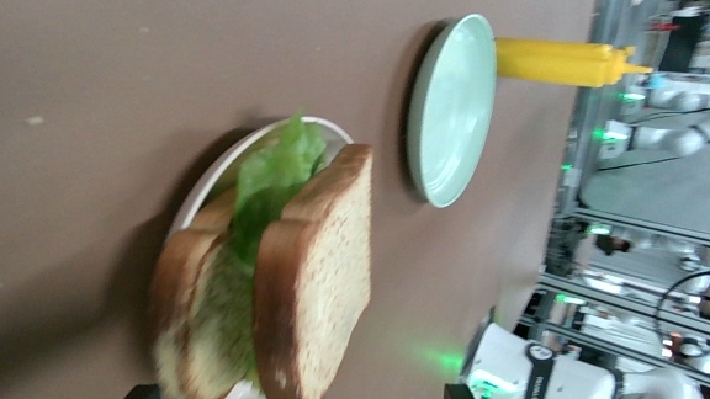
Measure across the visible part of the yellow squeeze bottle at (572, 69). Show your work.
Real size ≈ 4.6 cm
Opposite edges: (572, 84), (574, 44)
Apparent size = √((574 − 572)² + (84 − 44)²) = 40 px
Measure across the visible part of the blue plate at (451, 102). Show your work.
Real size ≈ 19.2 cm
Opposite edges: (432, 203), (469, 14)
Apparent size = √((469 − 432)² + (203 − 14)²) = 193 px
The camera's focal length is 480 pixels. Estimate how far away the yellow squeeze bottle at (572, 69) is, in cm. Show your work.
Depth = focal length × real size ÷ apparent size = 480 × 4.6 ÷ 40 = 55.2 cm
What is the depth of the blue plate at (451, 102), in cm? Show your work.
Depth = focal length × real size ÷ apparent size = 480 × 19.2 ÷ 193 = 47.8 cm
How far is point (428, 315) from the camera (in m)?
0.67
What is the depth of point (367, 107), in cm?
39.4
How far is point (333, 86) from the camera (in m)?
0.35
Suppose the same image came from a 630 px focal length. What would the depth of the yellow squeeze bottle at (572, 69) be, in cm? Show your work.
Depth = focal length × real size ÷ apparent size = 630 × 4.6 ÷ 40 = 72.5 cm
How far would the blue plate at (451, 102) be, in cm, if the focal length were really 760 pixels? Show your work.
Depth = focal length × real size ÷ apparent size = 760 × 19.2 ÷ 193 = 75.6 cm
